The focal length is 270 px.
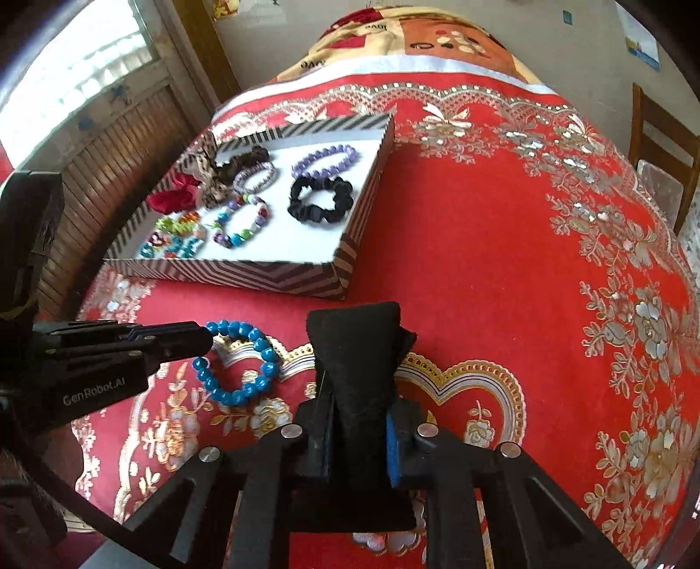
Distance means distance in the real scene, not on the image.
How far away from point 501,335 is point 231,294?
0.19 meters

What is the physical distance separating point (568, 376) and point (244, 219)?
294mm

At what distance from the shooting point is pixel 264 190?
0.26 m

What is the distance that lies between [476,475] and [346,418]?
0.163 feet

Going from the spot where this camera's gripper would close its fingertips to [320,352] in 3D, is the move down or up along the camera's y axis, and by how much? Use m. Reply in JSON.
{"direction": "up", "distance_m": 0.018}

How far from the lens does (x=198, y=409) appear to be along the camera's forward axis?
0.15 meters

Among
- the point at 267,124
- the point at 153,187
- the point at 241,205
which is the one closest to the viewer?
the point at 241,205

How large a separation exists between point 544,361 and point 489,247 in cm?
8.8

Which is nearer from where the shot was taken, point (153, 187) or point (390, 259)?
point (390, 259)

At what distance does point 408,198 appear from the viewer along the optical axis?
0.694 feet

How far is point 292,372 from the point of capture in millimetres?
155

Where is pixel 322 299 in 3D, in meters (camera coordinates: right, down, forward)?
(-0.019, -0.007, 0.174)

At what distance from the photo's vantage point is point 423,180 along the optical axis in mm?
221

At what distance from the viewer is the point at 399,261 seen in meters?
0.18

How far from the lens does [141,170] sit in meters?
0.44

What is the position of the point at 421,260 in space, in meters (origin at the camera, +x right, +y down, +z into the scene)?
(0.047, -0.034, 0.177)

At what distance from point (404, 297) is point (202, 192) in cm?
26.8

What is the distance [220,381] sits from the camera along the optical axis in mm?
162

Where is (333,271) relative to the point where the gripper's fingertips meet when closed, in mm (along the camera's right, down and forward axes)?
(-11, -58, 15)

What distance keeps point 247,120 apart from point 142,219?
0.26 meters

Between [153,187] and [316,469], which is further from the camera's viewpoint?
[153,187]

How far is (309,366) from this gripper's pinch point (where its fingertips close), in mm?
37

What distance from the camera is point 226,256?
0.22 metres

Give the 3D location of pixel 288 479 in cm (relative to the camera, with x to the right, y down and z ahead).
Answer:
(-1.8, 4.7, 6.3)

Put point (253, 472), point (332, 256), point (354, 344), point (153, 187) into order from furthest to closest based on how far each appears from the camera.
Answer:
point (153, 187) → point (332, 256) → point (354, 344) → point (253, 472)

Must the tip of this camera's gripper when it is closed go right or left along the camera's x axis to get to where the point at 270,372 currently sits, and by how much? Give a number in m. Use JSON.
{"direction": "left", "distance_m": 0.050}

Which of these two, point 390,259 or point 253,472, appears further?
point 390,259
